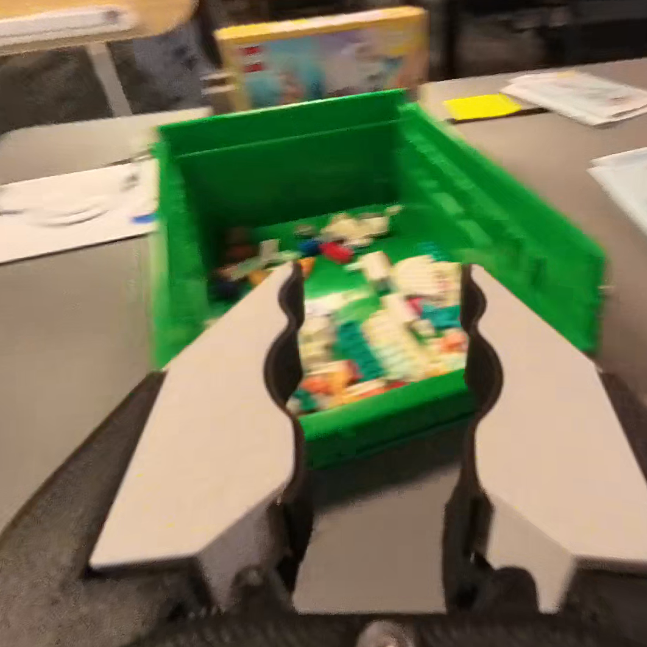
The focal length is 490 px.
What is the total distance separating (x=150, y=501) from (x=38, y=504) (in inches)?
0.61

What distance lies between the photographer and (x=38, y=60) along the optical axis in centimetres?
431.9

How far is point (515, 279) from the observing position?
0.301 m

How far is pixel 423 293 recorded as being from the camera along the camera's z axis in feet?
1.154

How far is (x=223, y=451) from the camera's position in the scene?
0.080m

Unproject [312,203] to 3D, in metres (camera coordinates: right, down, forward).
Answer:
(-0.006, -0.114, 0.467)

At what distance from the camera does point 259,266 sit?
417mm

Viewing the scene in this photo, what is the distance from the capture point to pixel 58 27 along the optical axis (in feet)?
1.354

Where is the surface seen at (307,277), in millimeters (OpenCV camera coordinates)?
(-9, -38, 404)

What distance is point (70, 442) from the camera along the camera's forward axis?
31.6cm

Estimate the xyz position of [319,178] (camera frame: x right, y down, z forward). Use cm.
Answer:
(0.1, -13.4, 45.4)

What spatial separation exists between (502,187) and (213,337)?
247 mm

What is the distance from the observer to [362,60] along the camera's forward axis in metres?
0.479

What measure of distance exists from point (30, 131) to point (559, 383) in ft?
2.685

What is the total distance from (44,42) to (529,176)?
0.451 m

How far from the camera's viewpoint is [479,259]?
338mm
